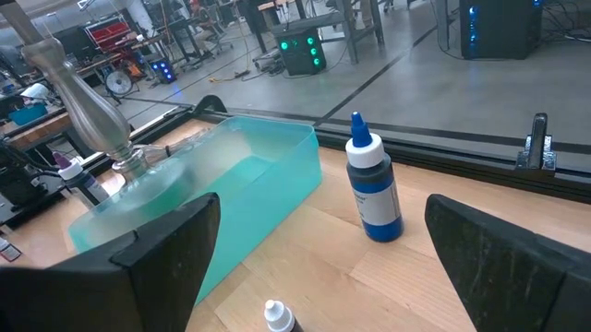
Compute the depth of the point at 337,22 in camera coordinates. (Unit: cm) No need to be exact.
Answer:
318
Please identify which of the point at 489,124 and the point at 260,63 is nearest the camera.
Answer:
point at 489,124
Can you tell me which is farther away, the point at 447,301 or the point at 278,84?
Answer:
point at 278,84
The point at 277,169 — depth (cm)? No need to be exact.
Answer:
30
At what distance from the camera does the point at 345,255 appear (cm)? No need to be exact.
Answer:
26
